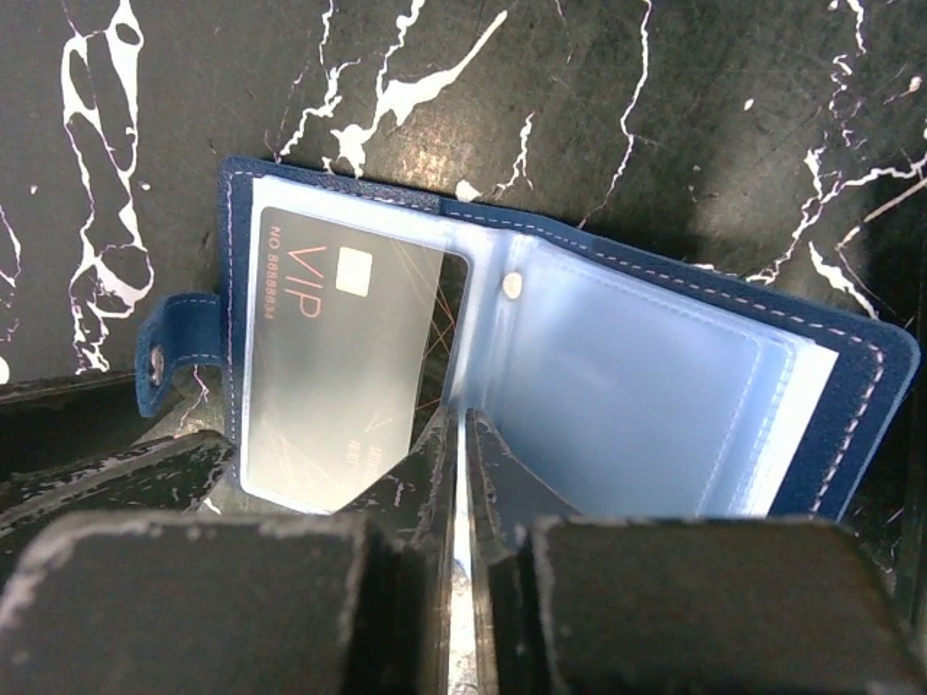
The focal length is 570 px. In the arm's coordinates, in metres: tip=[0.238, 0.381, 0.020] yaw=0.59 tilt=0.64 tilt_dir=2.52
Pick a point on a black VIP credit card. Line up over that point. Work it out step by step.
Black VIP credit card: at (355, 307)
Spot straight below the gripper: (462, 427)
Error right in the image ≈ -0.027 m
Error up in the image ≈ 0.031 m
Image right, in the arm's axes = (cos(yaw), sin(yaw)) = (cos(0.59), sin(0.59)) = (0.831, 0.556)
Image up, in the arm's axes = (-sin(yaw), cos(yaw)) = (-0.556, 0.831)
Move = error right * image right + error up * image up = -0.027 * (0.831, 0.556) + 0.031 * (-0.556, 0.831) = (-0.040, 0.011) m
Target = tip + move = (0.238, 0.381) + (-0.040, 0.011) = (0.198, 0.392) m
Distance to move = sqrt((-0.040)^2 + 0.011^2) = 0.041 m
Lined up before moving (within 0.02 m)? 0.041 >= 0.02, so no
